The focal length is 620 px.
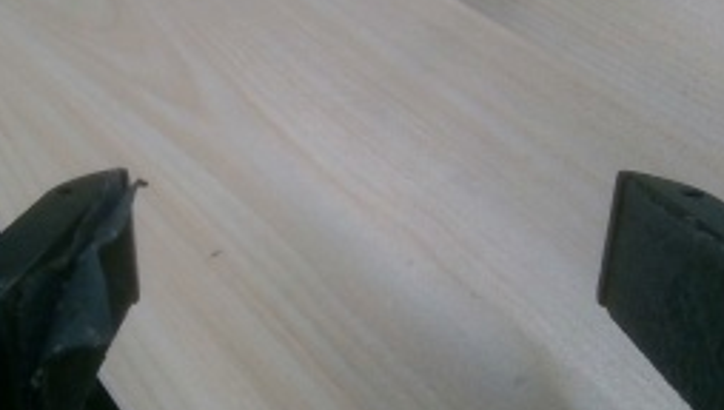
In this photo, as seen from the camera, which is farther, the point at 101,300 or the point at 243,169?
the point at 243,169

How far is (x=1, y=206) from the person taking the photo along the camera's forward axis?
161mm

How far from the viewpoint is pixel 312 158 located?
15.8cm

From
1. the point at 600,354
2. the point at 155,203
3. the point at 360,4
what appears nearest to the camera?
the point at 600,354

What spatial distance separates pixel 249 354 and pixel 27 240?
0.245ft

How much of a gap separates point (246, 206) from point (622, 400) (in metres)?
0.092

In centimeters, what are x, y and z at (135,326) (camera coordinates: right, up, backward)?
(-5.3, -2.8, -14.3)

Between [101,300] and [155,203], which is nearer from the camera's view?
[101,300]

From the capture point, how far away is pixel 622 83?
16.0 cm

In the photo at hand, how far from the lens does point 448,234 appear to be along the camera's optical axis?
146mm

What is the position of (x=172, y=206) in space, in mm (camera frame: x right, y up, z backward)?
(-49, 0, -156)

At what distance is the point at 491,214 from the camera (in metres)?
0.147

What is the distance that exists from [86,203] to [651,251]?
7.7cm

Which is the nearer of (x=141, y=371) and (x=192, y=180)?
(x=141, y=371)

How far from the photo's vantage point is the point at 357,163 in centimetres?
15.6

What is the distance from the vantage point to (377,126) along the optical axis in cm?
16.0

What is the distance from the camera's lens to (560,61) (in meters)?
0.165

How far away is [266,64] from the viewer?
0.173 m

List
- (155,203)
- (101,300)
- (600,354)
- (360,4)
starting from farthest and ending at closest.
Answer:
(360,4), (155,203), (600,354), (101,300)

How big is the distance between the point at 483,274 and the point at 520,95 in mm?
50

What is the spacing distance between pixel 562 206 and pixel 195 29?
116mm

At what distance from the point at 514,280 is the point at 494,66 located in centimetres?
5.9

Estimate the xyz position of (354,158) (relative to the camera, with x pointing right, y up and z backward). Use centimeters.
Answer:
(-0.2, 1.2, -15.7)
